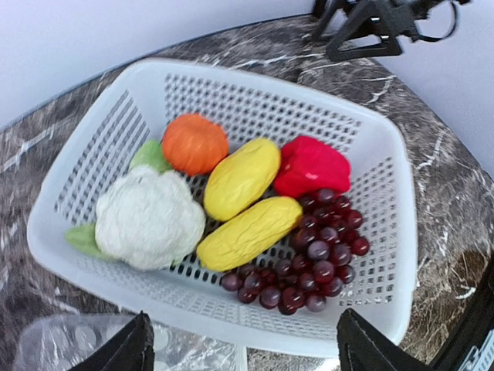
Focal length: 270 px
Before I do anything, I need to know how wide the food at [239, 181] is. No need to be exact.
around 6cm
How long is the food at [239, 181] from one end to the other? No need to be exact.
around 11cm
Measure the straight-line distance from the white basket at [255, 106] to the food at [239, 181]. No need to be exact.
around 10cm
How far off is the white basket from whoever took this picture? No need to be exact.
around 31cm
